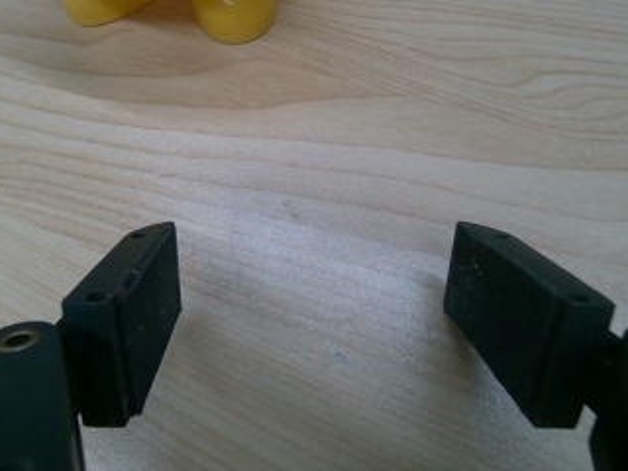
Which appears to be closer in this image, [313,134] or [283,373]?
[283,373]

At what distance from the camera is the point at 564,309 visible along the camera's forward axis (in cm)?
6.5

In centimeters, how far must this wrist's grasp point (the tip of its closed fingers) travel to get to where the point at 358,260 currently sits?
1.3

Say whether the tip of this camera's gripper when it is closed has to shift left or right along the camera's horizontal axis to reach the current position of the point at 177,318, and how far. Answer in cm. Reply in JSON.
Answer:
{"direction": "left", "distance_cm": 3.3}

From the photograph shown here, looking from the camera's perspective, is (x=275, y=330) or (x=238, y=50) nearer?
(x=275, y=330)

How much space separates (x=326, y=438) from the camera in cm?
9.4

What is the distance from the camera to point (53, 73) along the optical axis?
15.0 cm

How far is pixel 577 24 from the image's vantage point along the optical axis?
0.157 meters

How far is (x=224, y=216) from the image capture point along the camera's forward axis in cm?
12.1

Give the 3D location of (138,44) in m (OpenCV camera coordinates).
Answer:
(-0.067, -0.073, 0.157)

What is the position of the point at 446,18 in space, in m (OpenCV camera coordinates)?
(0.048, -0.079, 0.159)

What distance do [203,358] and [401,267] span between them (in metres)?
0.055

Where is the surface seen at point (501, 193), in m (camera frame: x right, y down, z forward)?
(0.052, -0.012, 0.124)

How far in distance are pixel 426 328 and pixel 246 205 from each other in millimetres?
59

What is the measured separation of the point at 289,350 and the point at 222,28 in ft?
0.381

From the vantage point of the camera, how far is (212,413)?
0.096 meters

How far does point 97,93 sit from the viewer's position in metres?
0.145

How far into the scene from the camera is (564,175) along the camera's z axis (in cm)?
12.7

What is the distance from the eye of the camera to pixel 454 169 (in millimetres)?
128

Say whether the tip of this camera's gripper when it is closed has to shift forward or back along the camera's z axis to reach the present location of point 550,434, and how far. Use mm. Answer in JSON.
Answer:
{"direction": "back", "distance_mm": 22}

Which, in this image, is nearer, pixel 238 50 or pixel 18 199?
pixel 18 199

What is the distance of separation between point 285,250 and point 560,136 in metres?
0.089

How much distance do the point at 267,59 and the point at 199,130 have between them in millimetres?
38

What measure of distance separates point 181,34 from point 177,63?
0.054ft

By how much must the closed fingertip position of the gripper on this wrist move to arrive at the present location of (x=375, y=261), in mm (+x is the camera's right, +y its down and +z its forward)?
(17, -2, 1)

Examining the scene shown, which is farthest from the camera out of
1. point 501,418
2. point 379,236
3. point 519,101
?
point 519,101

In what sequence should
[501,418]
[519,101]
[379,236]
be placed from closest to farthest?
[501,418] → [379,236] → [519,101]
